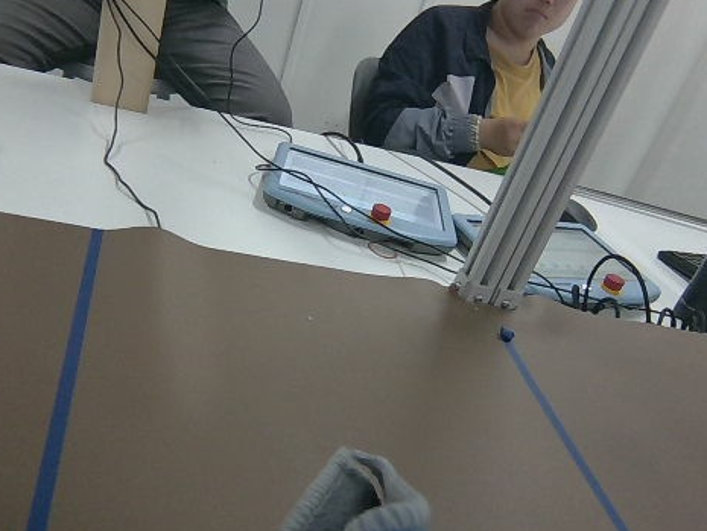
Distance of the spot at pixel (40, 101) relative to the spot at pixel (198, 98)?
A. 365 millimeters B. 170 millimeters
A

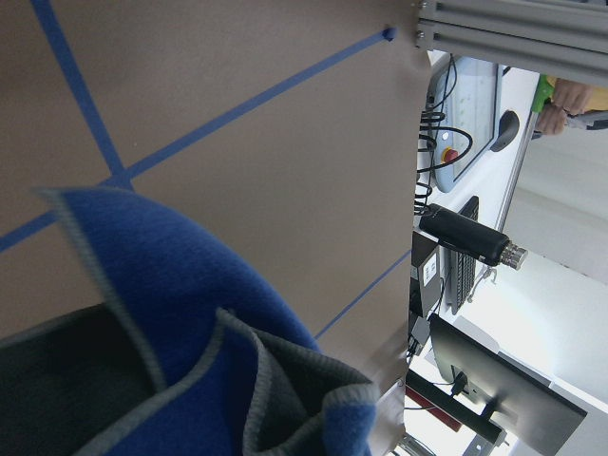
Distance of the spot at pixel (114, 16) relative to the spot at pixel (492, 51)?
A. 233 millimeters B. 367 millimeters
B

